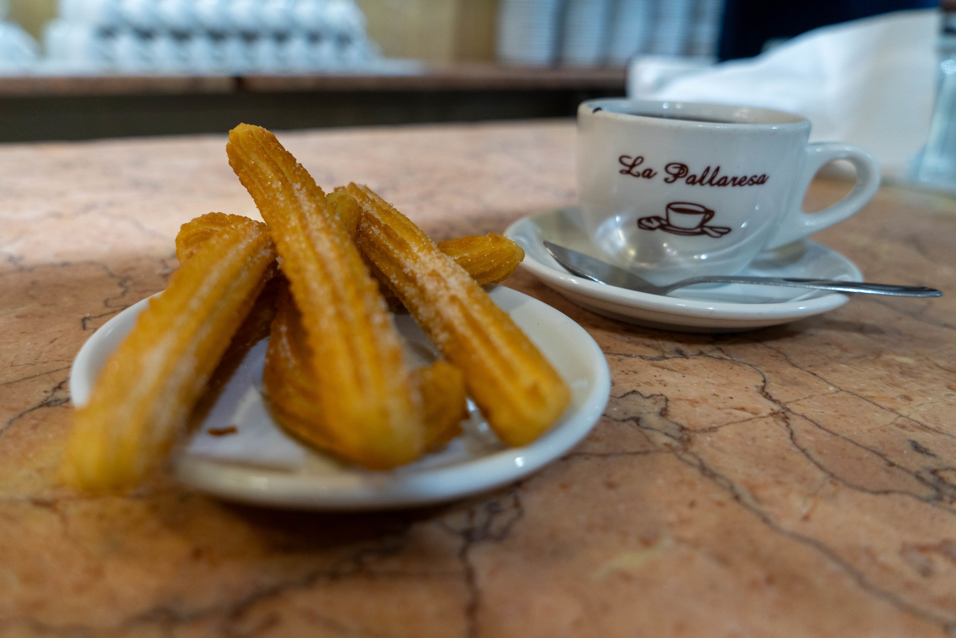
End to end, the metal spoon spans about 14.1 cm.
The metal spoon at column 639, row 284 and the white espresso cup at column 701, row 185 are 4.2 cm apart.
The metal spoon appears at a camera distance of 29.5 cm.
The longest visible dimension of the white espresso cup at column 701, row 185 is 11.1 cm.
